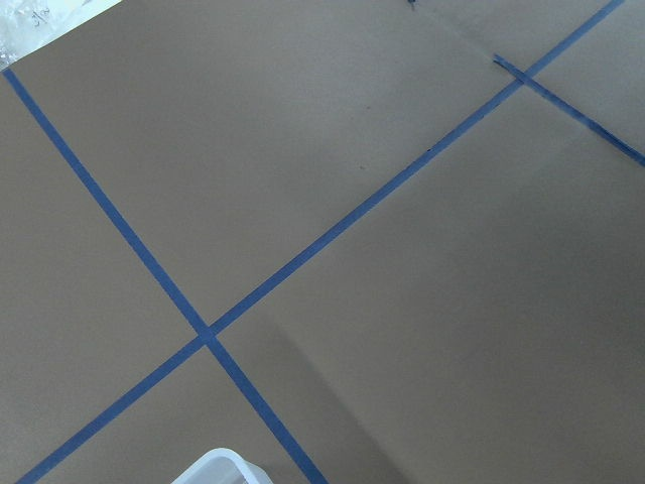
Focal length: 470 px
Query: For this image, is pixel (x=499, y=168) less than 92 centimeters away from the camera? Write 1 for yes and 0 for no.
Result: 1
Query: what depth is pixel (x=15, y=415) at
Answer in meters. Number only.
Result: 0.367
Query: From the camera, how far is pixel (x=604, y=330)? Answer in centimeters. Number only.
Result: 37.4
